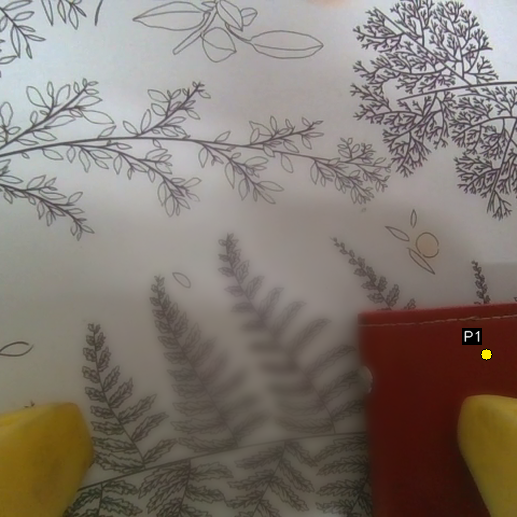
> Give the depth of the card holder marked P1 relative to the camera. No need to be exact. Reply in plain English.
It's 100 mm away.
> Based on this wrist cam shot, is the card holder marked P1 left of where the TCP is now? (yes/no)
No.
